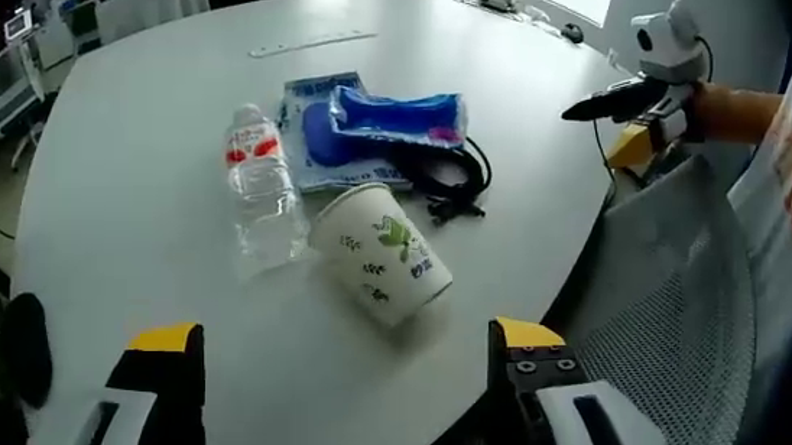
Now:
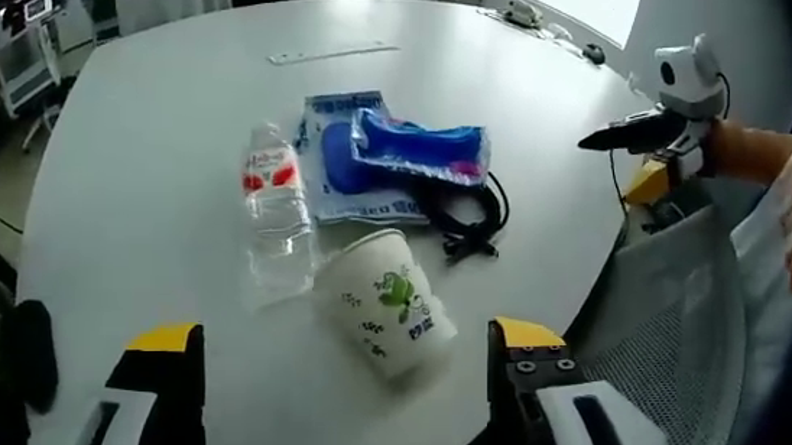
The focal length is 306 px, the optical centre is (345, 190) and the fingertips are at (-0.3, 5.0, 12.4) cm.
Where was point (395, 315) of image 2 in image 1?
[396, 254]
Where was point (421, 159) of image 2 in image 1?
[399, 128]
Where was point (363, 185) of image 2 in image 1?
[344, 157]
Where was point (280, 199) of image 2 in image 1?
[263, 168]
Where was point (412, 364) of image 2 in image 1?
[413, 312]
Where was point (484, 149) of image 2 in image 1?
[461, 115]
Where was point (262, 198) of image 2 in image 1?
[245, 168]
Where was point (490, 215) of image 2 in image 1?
[473, 177]
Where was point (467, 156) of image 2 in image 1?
[445, 122]
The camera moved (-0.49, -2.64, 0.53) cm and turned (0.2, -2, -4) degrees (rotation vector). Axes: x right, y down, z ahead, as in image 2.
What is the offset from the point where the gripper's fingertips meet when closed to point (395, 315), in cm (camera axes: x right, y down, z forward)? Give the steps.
Same point in image 1: (396, 254)
Lens distortion: too large to triangulate
Estimated depth ≈ 16.0 cm
Right of the camera ≈ 2.8 cm
Down from the camera ≈ 7.0 cm
Offset = (right, down, depth) - fingertips = (2.8, 7.0, 16.0) - (-0.3, 5.0, 12.4) = (3.1, 2.0, 3.6) cm
Between the fingers? no
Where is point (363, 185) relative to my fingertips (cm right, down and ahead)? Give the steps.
Same point in image 1: (344, 157)
Lens distortion: small
Without the rotation = (344, 157) rotated by (-0.2, 2, 4) degrees = (357, 158)
Shift in y = 158 - 185 = -27 px
Pixels from centre = 158 - 190 = -32 px
Depth = (focal length × move down - pixels from centre × move ahead) / shift = (306 × (-2.64) - (-32) × 0.53) / (-27) = (-807.84 - (-16.96)) / (-27) = -790.88 / (-27) = 29.3 cm
Right of the camera = (x - centre x) × depth / focal length = (363 - 345) × 29.3 / 306 = 1.7 cm
Down from the camera = (y - centre y) × depth / focal length = (185 - 190) × 29.3 / 306 = -0.5 cm
Offset = (right, down, depth) - fingertips = (1.7, -0.5, 29.3) - (-0.3, 5.0, 12.4) = (2.0, -5.5, 16.9) cm
Between the fingers? no
